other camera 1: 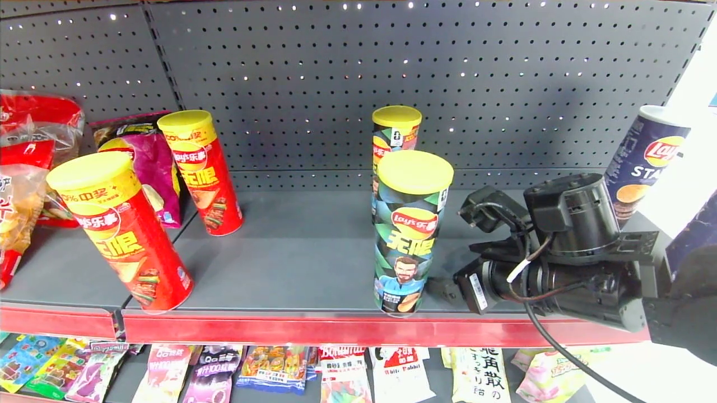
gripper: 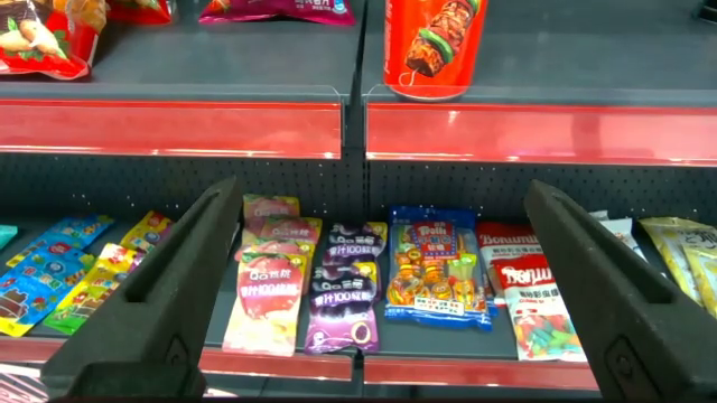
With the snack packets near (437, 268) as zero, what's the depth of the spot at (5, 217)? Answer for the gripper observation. By about 134 millimetres.
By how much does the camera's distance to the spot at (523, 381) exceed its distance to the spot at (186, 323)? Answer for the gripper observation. Estimated 457 millimetres.
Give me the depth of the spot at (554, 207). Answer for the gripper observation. The camera is 111 millimetres from the spot at (554, 207).
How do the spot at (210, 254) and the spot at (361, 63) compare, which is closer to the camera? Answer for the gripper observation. The spot at (210, 254) is closest.
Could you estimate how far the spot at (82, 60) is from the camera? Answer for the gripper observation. It's about 291 millimetres away.
